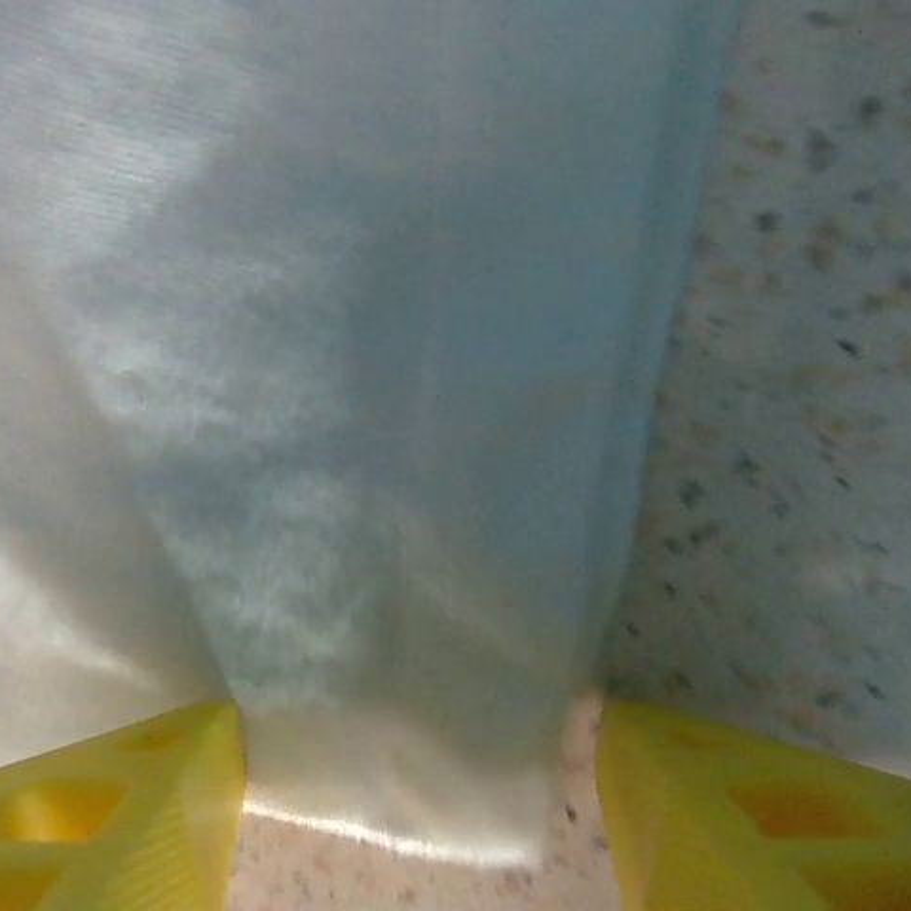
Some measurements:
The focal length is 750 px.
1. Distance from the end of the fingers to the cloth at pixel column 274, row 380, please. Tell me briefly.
About 49 millimeters straight-line.
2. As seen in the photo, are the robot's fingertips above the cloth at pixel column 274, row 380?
No.
